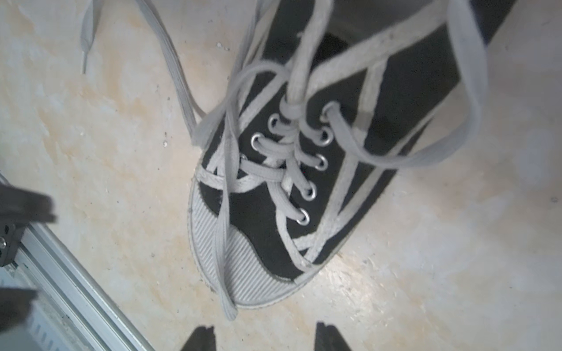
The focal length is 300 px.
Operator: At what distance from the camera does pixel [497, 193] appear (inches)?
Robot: about 6.1 inches
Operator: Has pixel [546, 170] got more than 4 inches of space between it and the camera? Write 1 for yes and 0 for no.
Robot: 1
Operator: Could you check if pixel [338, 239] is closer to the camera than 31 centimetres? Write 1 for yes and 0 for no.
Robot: 1
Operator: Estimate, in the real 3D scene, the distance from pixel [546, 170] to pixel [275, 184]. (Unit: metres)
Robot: about 0.128 metres
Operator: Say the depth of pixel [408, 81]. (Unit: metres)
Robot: about 0.099 metres
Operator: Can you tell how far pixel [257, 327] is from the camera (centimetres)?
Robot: about 22.4 centimetres
